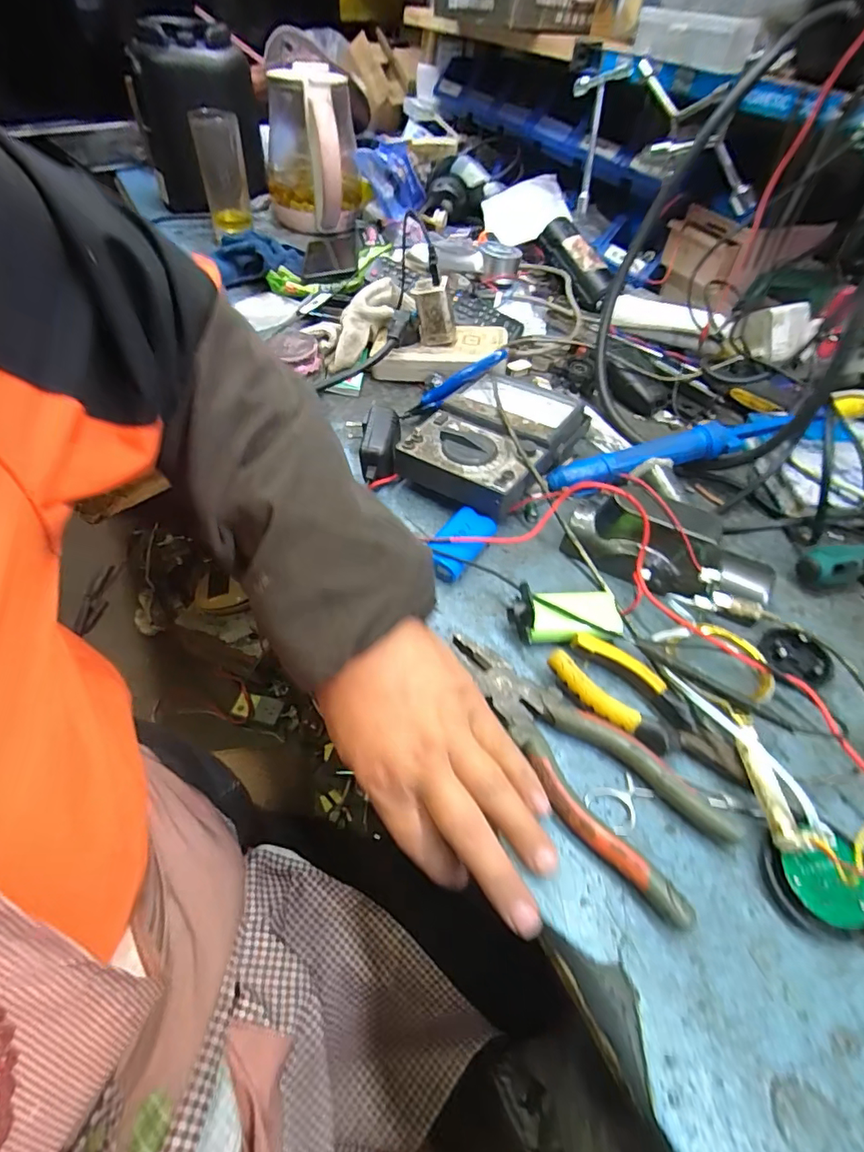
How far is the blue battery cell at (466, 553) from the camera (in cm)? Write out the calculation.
Edges: (487, 517), (437, 579)
Actual span ≈ 6.3 cm
Span in pixels = √((487 − 437)² + (579 − 517)²) = 80 px
Focal length ≈ 510 px
Depth = focal length × actual span / span in pixels = 510 × 6.3 / 80 = 40.2 cm
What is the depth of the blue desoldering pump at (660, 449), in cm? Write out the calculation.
Edges: (547, 482), (791, 420)
Actual span ≈ 23.0 cm
Span in pixels = √((791 − 547)² + (482 − 420)²) = 252 px
Depth = focal length × actual span / span in pixels = 510 × 23.0 / 252 = 46.5 cm
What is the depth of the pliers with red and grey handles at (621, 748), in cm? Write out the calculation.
Edges: (453, 636), (689, 927)
Actual span ≈ 22.5 cm
Span in pixels = √((689 − 453)² + (927 − 636)²) = 375 px
Depth = focal length × actual span / span in pixels = 510 × 22.5 / 375 = 30.6 cm
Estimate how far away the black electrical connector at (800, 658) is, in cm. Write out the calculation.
Edges: (761, 637), (834, 673)
Actual span ≈ 5.7 cm
Span in pixels = √((834 − 761)² + (673 − 637)²) = 81 px
Depth = focal length × actual span / span in pixels = 510 × 5.7 / 81 = 35.9 cm
